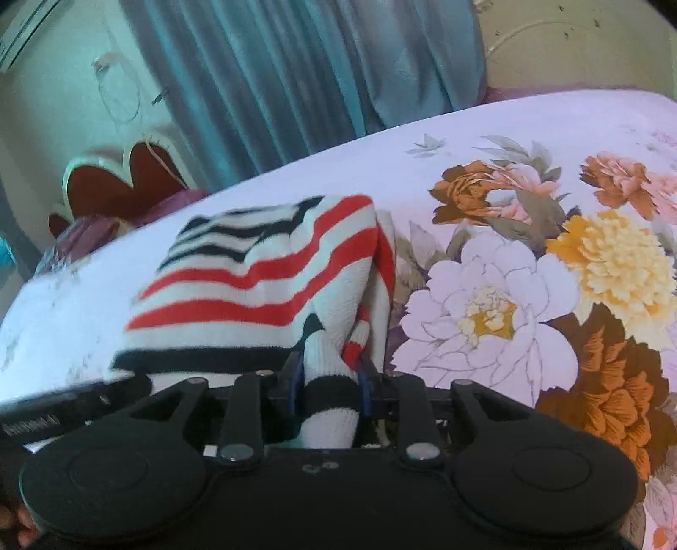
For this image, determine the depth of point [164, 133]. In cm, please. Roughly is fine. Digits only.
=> 135
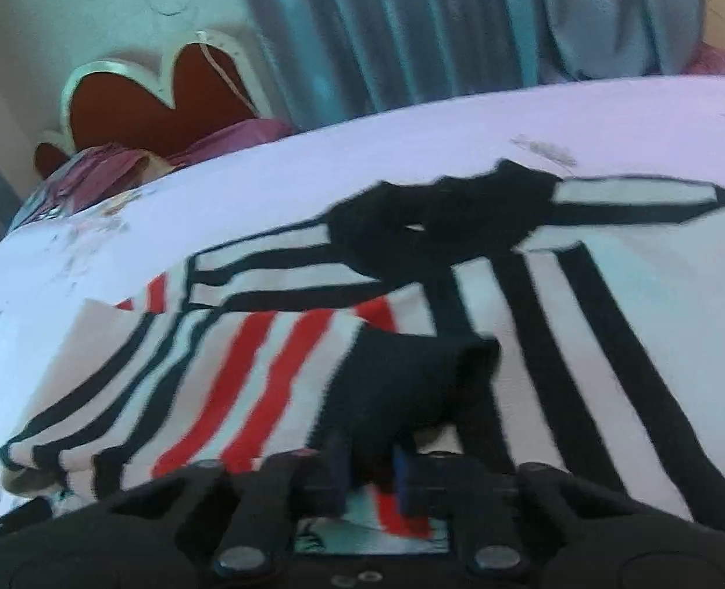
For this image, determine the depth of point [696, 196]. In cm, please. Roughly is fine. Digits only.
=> 20
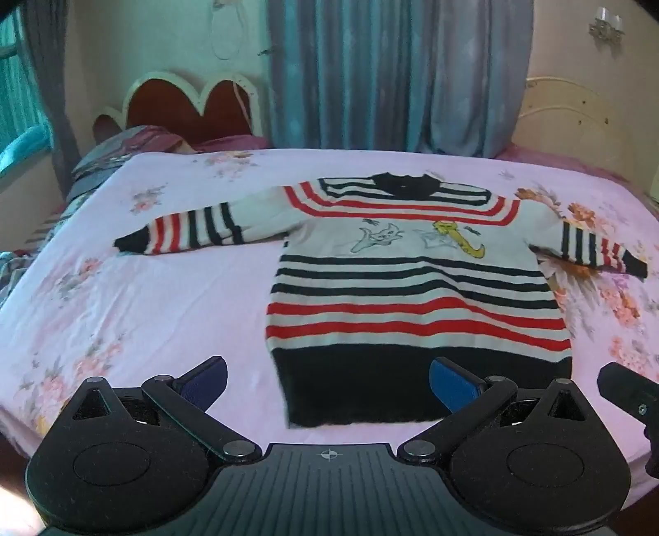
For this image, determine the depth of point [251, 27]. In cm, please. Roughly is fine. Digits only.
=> 129
